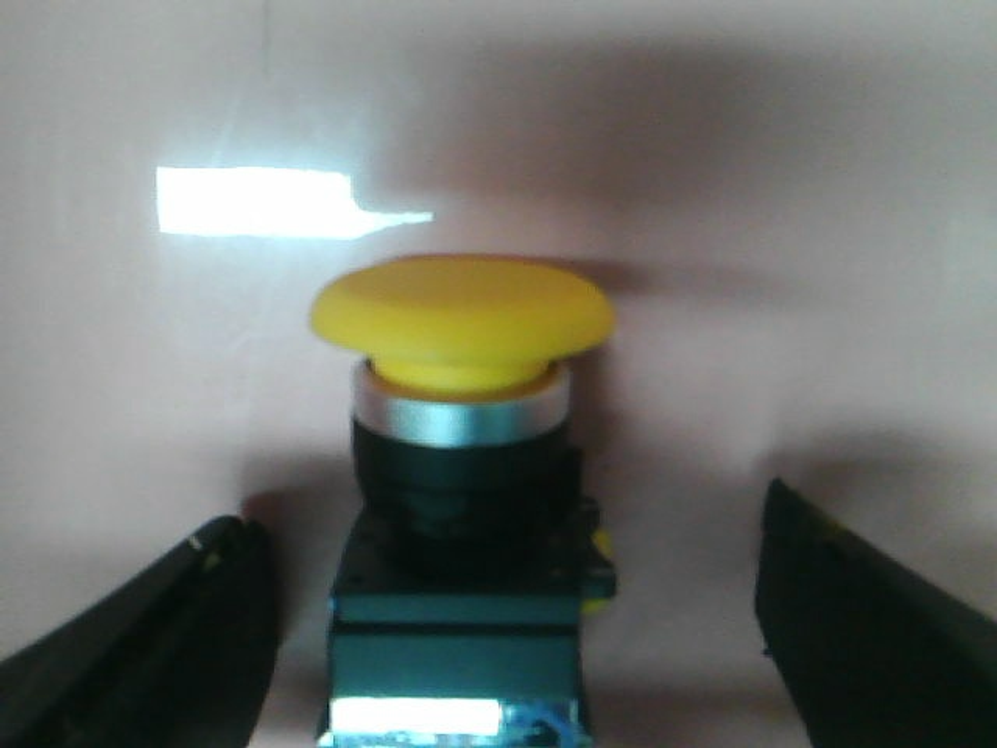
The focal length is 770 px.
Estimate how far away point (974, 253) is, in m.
0.120
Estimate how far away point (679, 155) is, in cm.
11.6
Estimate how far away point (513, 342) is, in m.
0.087
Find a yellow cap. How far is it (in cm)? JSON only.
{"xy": [452, 326], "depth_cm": 8.6}
